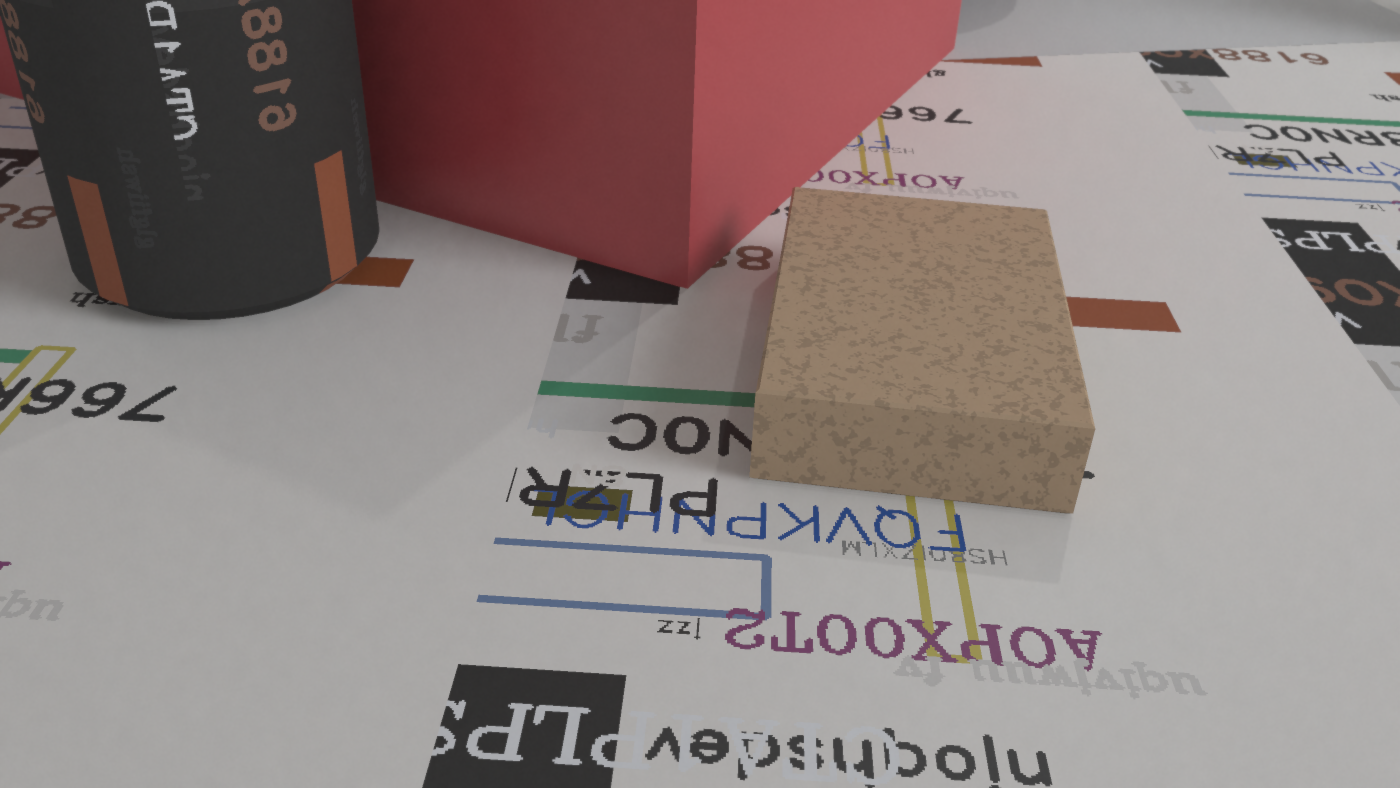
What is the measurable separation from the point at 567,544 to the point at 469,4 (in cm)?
17.0

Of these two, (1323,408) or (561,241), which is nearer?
(1323,408)

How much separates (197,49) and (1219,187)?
1.116 feet

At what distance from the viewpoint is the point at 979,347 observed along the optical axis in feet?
0.972

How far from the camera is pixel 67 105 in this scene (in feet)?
1.003

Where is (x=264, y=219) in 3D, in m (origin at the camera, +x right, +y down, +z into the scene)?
(-0.115, -0.046, 0.328)

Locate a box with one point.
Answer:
(921, 354)

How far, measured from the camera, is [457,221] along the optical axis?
397 mm

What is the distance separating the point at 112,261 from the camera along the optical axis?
329mm

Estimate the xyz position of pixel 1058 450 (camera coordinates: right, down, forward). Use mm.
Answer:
(80, 13, 275)

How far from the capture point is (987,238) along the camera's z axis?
1.132 feet

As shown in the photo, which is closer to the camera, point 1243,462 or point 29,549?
point 29,549

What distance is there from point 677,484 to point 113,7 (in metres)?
0.173

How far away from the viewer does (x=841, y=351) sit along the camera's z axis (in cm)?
29.3

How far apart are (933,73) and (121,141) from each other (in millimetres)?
341

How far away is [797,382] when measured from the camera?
0.921 feet

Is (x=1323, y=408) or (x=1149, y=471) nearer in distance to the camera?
(x=1149, y=471)

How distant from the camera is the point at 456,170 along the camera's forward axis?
15.21 inches
